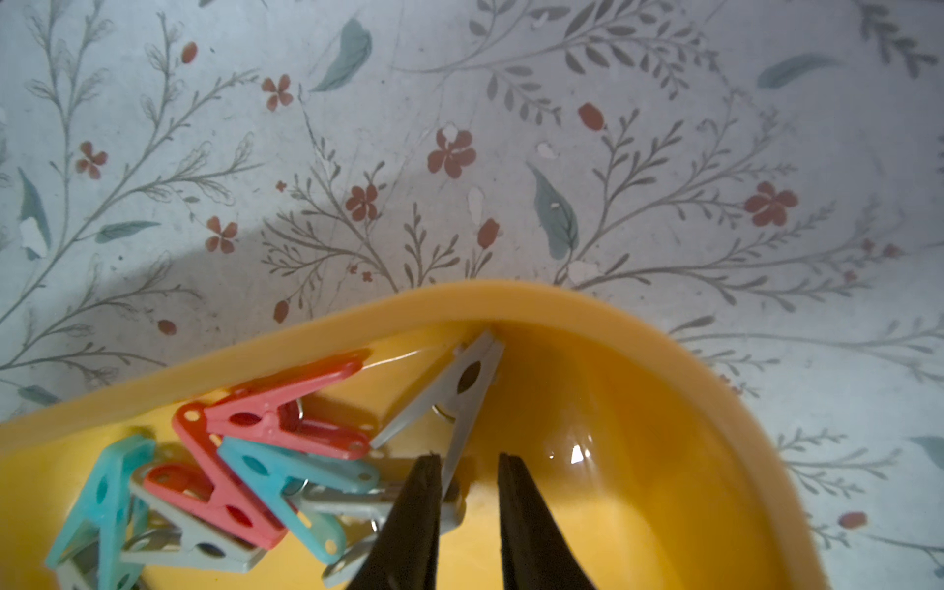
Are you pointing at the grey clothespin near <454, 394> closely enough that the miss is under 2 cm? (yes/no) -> Yes.
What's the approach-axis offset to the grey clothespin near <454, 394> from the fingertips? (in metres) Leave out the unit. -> 0.023
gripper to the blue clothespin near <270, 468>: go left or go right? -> left
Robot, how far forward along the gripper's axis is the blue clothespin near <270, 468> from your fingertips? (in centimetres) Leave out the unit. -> 1.3
